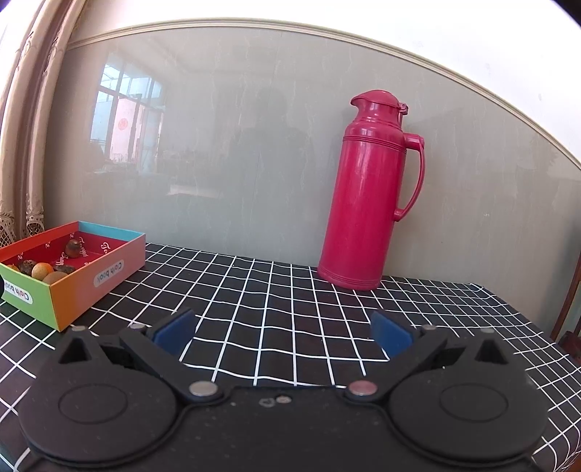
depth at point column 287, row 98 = 20.5 inches
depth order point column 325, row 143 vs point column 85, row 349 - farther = point column 325, row 143
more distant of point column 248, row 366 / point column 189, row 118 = point column 189, row 118
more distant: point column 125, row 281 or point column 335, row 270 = point column 335, row 270
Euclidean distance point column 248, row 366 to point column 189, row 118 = 20.6 inches
